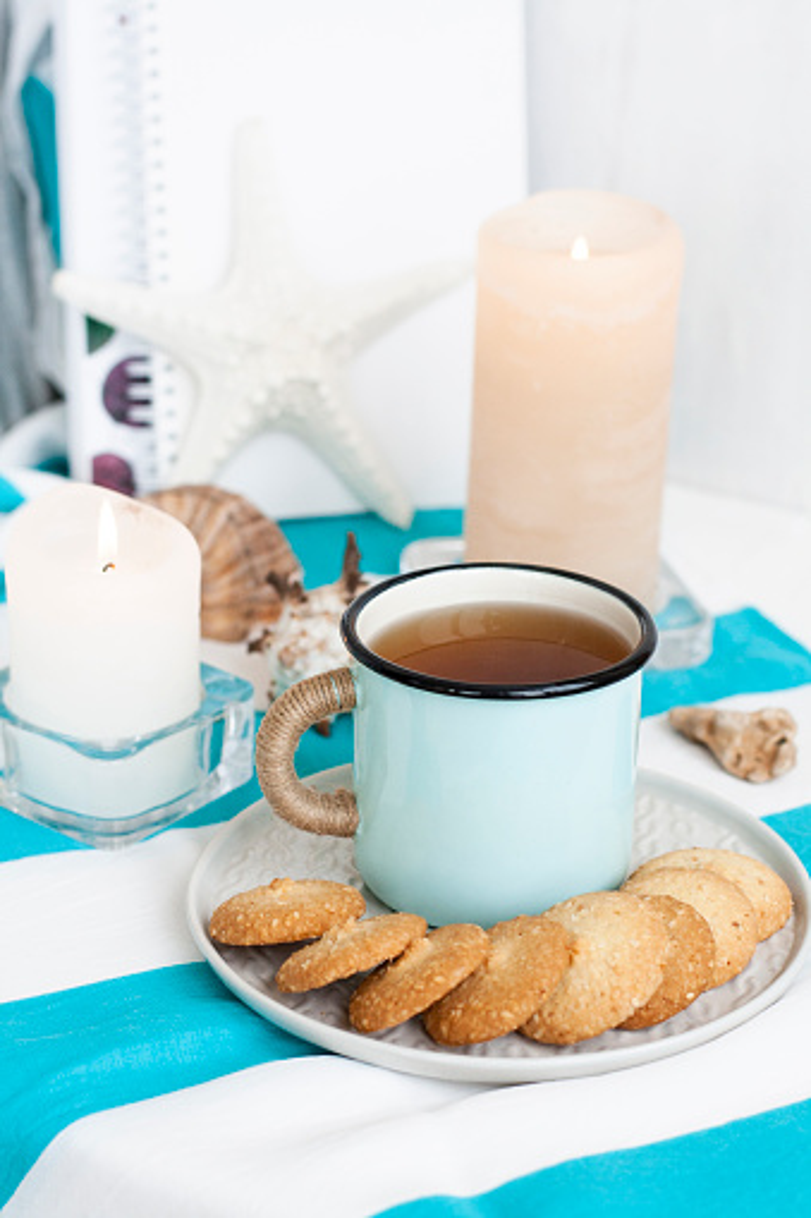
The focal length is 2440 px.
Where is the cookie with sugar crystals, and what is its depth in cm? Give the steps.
Location: (740, 874)
Edge pixels: (659, 855), (790, 905)
Size in the image = sqrt((790 - 659)^2 + (905 - 855)^2) = 140 px
Real size ≈ 3.9 cm
Distance from the camera = focal length * real size / size in the image = 2440 * 3.9 / 140 = 68.0 cm
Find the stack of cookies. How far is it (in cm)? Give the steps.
Location: (527, 953)
Edge pixels: (216, 939), (790, 915)
Size in the image = sqrt((790 - 216)^2 + (939 - 915)^2) = 575 px
Real size ≈ 14.8 cm
Distance from the camera = focal length * real size / size in the image = 2440 * 14.8 / 575 = 62.8 cm
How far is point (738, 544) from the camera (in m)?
0.98
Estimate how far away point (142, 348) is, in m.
0.95
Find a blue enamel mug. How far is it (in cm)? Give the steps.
Location: (472, 754)
Edge pixels: (261, 783), (635, 731)
Size in the image = sqrt((635 - 261)^2 + (783 - 731)^2) = 378 px
Real size ≈ 10.2 cm
Distance from the camera = focal length * real size / size in the image = 2440 * 10.2 / 378 = 65.8 cm
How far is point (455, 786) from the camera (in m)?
0.65
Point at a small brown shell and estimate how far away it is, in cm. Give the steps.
Location: (233, 558)
Edge pixels: (199, 486), (261, 623)
Size in the image = sqrt((261 - 199)^2 + (623 - 486)^2) = 150 px
Real size ≈ 5.3 cm
Distance from the camera = focal length * real size / size in the image = 2440 * 5.3 / 150 = 86.2 cm
